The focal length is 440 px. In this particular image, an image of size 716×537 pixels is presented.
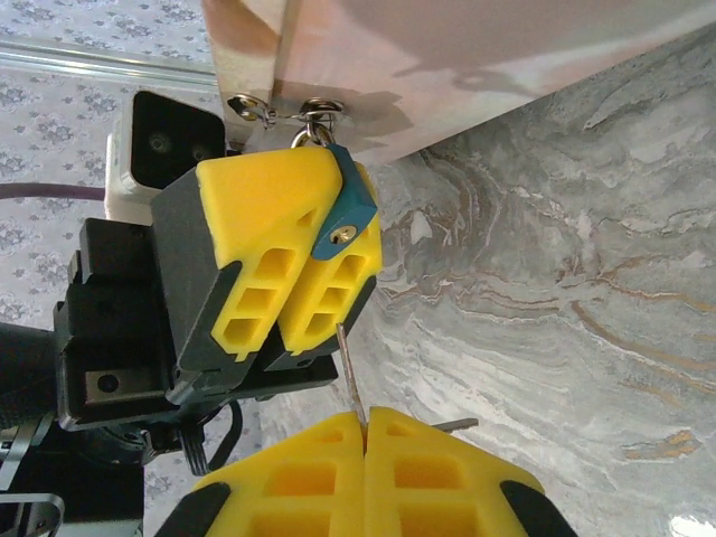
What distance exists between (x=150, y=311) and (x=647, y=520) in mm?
169

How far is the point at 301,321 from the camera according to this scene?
0.14m

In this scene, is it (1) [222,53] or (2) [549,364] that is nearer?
(1) [222,53]

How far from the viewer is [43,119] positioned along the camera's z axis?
690 mm

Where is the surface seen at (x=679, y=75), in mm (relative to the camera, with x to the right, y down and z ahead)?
(87, -53, 118)

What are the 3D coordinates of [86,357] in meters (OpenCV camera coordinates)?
(-0.082, 0.027, 0.129)

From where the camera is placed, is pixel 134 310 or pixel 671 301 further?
pixel 134 310

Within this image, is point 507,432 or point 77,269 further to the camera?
point 507,432

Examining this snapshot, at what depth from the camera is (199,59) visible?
75.5 centimetres

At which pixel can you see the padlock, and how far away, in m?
[345, 201], 0.115 m

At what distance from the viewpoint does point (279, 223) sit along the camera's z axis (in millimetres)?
110

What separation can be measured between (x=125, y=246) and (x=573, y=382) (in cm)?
16.3

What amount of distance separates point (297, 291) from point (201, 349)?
1.31 inches

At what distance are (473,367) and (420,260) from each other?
6.8cm

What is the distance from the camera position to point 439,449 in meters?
0.07

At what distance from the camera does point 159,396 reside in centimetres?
13.9

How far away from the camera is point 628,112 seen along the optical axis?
0.13m

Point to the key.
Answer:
(348, 364)

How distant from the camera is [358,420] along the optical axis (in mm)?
86
